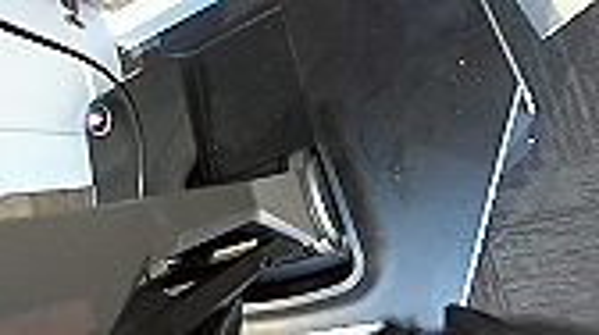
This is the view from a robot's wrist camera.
distance the dark floor @ column 550, row 222 to the point at column 461, row 251 = 38 centimeters
viewer distance to the dark floor @ column 550, row 222 = 58 centimeters
larger camera distance the point at column 83, row 115 or the point at column 461, row 251 = the point at column 83, row 115
the point at column 472, row 83 to the point at column 83, row 115 straight line = 71 centimeters
the point at column 187, row 197 → the point at column 376, row 311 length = 30 centimeters
